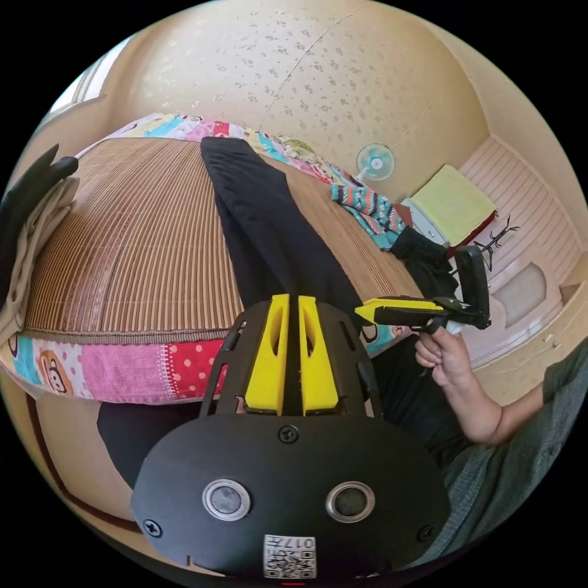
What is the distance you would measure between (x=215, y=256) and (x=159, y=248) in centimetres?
11.0

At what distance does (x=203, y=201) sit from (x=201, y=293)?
278 mm

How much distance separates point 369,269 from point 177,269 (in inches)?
23.42

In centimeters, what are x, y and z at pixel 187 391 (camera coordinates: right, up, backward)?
(-15.5, -13.0, -19.7)

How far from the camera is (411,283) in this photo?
0.833 metres

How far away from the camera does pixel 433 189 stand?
1.907 metres

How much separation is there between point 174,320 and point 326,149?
216.4cm

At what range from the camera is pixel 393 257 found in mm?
887

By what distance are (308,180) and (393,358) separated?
1002 millimetres

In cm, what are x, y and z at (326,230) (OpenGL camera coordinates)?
(11.0, 25.3, -59.5)

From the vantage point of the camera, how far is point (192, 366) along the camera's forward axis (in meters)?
0.200

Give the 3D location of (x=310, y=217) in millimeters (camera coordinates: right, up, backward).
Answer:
(50, 299, -584)

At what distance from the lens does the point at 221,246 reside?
12.51 inches

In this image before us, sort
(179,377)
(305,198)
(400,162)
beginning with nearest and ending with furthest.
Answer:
(179,377) → (305,198) → (400,162)

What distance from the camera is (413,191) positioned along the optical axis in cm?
215.8

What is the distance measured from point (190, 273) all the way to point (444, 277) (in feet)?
4.109

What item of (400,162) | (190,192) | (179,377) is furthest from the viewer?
(400,162)

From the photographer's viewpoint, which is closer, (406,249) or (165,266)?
(165,266)

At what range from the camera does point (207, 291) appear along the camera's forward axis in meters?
0.257

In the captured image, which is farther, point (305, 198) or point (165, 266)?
point (305, 198)

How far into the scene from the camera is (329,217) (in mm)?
690

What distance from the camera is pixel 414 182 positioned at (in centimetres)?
200.2

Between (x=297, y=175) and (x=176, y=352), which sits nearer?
(x=176, y=352)
